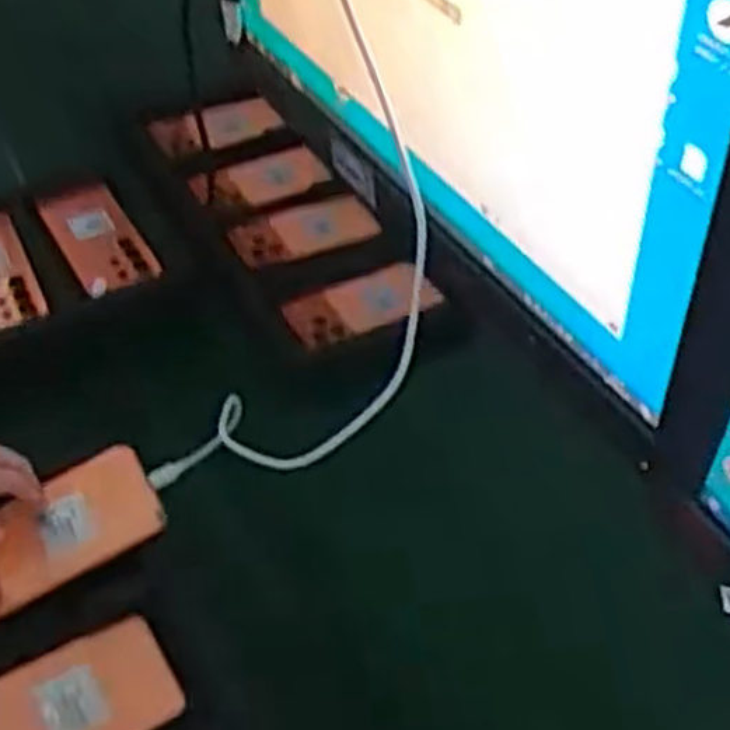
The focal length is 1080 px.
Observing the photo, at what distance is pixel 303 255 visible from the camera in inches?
44.82

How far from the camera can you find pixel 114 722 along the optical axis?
2.114 ft

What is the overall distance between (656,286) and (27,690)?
0.459 metres

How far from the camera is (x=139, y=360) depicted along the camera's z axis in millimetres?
968

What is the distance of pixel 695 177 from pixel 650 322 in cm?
8.2

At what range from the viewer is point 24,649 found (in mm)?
668

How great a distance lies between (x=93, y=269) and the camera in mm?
1036

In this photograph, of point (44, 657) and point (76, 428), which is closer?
point (44, 657)

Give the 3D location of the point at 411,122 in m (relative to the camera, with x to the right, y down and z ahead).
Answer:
(0.021, -0.112, 0.491)

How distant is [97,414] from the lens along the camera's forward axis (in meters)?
0.921

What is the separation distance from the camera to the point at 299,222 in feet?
3.790

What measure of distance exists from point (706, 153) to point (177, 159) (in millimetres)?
984

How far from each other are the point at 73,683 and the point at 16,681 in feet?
0.112

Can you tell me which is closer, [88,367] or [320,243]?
[88,367]

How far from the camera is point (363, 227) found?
116.1 cm

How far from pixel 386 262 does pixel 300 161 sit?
17.4 cm

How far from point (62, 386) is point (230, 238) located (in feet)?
0.909

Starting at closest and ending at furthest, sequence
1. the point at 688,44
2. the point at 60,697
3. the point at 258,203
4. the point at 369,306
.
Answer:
the point at 688,44, the point at 60,697, the point at 369,306, the point at 258,203

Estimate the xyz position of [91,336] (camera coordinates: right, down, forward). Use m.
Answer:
(-0.248, -0.026, 0.968)

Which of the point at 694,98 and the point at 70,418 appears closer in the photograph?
the point at 694,98

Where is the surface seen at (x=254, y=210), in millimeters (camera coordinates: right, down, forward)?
(-122, -170, 1178)

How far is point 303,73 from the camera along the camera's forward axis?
0.554 meters

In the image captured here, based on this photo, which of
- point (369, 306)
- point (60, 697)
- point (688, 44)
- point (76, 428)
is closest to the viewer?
point (688, 44)
